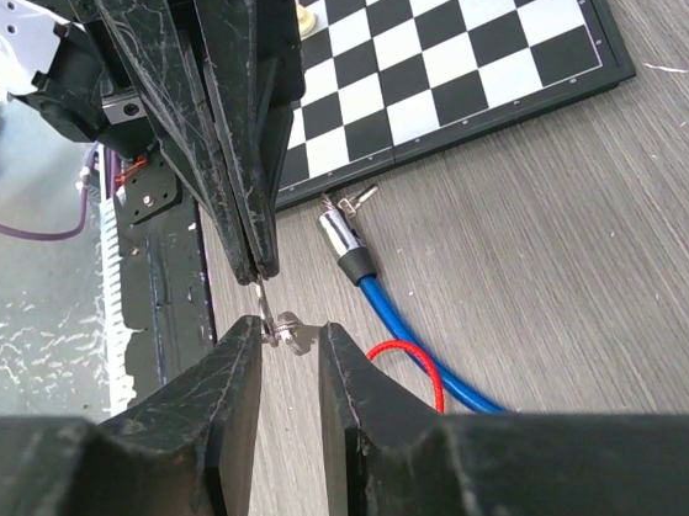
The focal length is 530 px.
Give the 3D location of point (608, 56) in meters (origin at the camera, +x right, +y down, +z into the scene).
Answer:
(0.167, -0.128, 0.354)

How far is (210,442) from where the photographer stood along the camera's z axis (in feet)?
0.239

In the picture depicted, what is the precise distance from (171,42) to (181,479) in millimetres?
129

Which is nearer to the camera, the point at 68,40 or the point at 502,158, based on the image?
the point at 502,158

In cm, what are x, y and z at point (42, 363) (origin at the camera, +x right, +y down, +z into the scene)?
(-32.3, 11.3, 54.0)

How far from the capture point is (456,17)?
415 millimetres

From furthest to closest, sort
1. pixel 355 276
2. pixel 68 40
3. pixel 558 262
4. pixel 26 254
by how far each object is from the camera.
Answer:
pixel 26 254, pixel 68 40, pixel 355 276, pixel 558 262

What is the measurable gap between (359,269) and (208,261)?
165 mm

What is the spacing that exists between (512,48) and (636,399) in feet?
0.800

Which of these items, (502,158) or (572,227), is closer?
(572,227)

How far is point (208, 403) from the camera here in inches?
3.33

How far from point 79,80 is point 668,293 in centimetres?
47.1

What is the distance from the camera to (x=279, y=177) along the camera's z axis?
0.187m

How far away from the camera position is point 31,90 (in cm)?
42.7

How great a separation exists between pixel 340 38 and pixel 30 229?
0.444 meters

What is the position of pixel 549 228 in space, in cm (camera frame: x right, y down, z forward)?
(13.2, -1.9, 35.8)

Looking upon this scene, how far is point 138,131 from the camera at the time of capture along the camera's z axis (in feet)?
1.733

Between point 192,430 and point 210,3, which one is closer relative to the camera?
point 192,430

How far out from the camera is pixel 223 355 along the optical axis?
0.111m

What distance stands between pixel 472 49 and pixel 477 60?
0.038 feet

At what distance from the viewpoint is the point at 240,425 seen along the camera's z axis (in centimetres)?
10.2

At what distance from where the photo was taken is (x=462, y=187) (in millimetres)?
393

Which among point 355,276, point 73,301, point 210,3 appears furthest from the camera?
point 73,301
